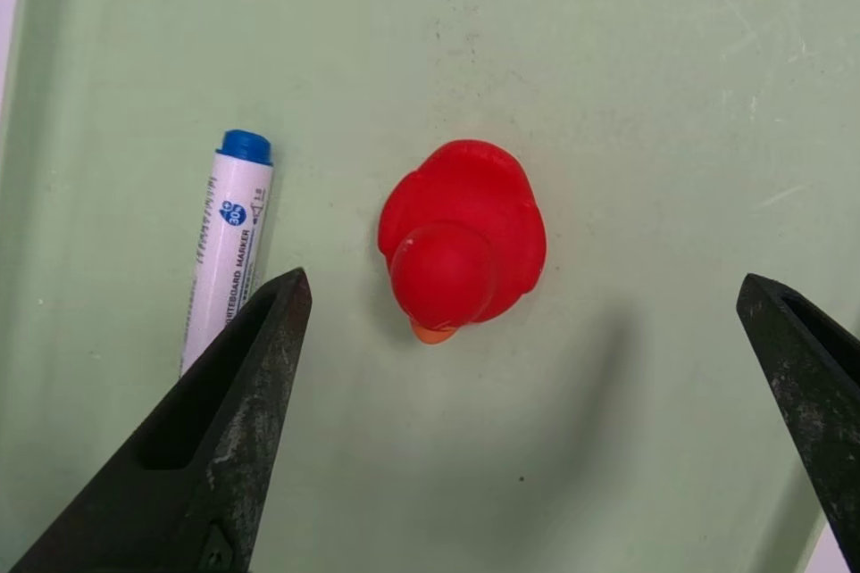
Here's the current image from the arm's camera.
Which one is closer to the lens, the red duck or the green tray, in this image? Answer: the red duck
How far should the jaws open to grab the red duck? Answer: 0.043 m
